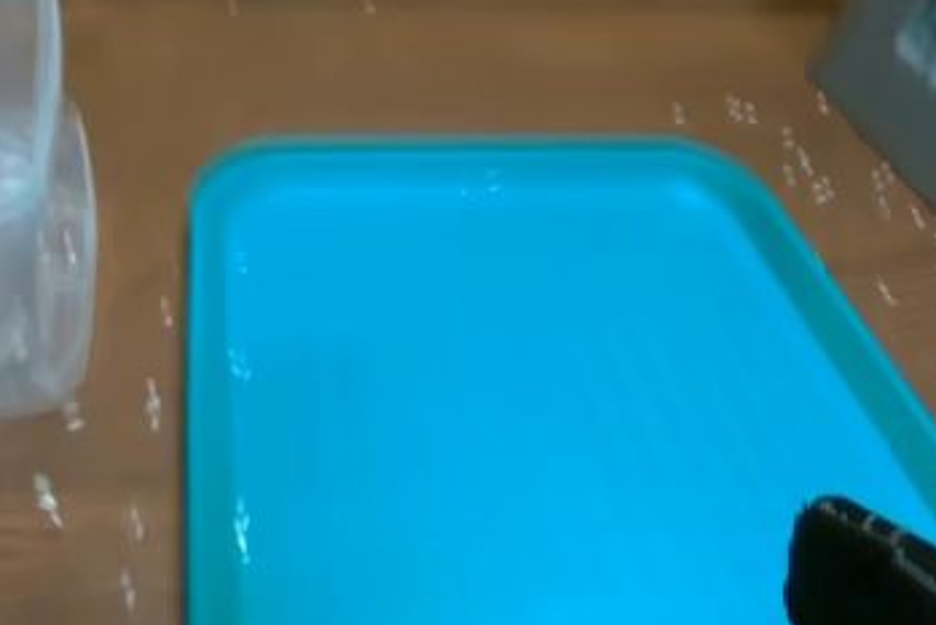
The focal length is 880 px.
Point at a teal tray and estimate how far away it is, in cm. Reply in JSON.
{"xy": [545, 379], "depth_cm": 37.3}
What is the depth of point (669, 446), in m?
0.35
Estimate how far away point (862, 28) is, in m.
0.56
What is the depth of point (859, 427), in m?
0.37
